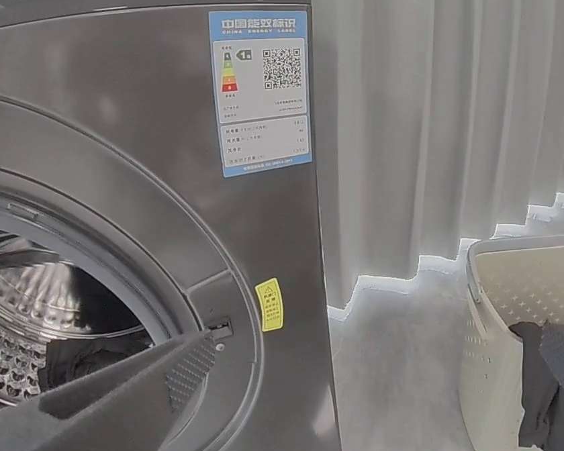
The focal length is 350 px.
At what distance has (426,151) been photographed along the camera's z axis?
0.879 metres

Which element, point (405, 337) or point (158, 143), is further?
point (405, 337)

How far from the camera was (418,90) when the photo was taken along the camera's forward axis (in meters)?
0.732

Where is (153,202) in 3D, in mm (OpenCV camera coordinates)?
(-88, -14, 241)

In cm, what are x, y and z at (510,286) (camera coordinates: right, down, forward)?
(42.8, 13.6, 58.1)

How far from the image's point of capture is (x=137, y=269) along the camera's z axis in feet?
0.873

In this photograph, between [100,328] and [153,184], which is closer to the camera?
[153,184]

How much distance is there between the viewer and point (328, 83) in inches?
26.02

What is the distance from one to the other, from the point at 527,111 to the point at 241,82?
3.730 ft

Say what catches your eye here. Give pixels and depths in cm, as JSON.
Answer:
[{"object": "washing machine", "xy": [63, 152], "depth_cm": 20.9}]

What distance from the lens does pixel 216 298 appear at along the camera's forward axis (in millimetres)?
292

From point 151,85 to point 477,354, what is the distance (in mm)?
580

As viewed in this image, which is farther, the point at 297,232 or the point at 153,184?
the point at 297,232

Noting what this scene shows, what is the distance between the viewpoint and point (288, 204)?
26.8 cm

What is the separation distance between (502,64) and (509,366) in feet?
2.831

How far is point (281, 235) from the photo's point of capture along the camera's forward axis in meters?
0.278

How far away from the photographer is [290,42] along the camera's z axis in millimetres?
213

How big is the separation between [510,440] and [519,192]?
92.2 centimetres
